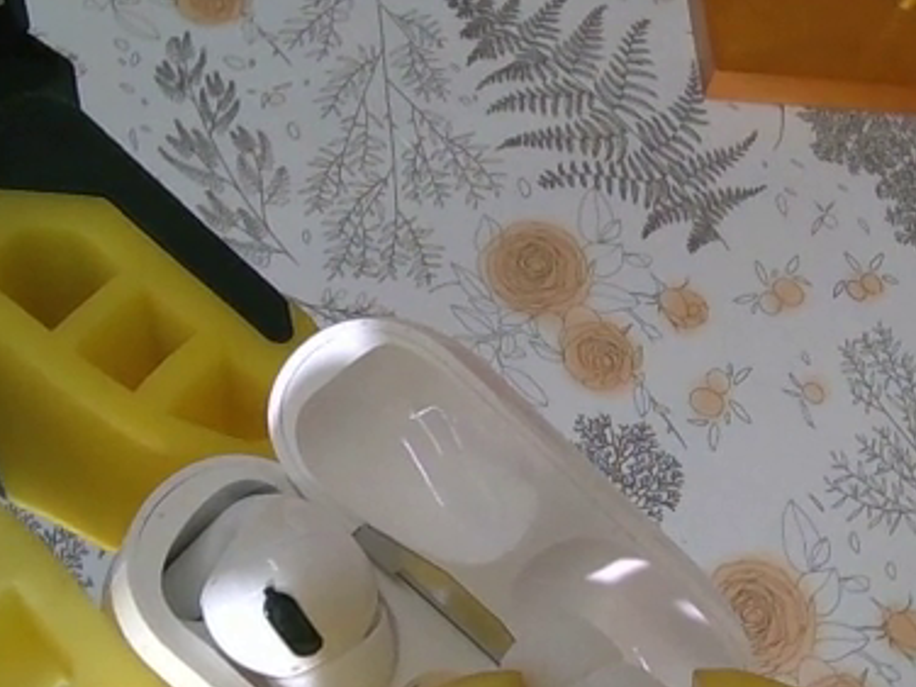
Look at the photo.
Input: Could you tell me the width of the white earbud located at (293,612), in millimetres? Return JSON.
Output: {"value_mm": 14}
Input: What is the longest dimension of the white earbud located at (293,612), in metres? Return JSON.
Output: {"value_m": 0.022}
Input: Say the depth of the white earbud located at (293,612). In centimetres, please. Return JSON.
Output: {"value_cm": 8.3}
